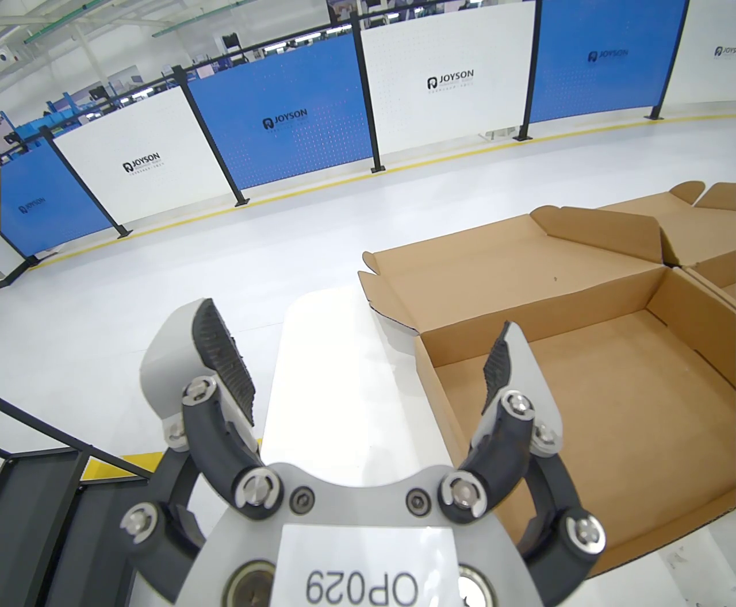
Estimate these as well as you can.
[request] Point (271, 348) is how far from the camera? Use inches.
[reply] Around 52.9 in.
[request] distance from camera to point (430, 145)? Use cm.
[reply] Around 267.7 cm.
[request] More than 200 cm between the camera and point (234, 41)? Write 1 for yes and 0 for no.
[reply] 1
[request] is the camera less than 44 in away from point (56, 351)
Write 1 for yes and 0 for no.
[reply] 0
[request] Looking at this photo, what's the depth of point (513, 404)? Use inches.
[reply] Around 3.3 in.
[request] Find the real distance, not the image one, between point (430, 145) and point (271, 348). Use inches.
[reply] Around 99.7 in.
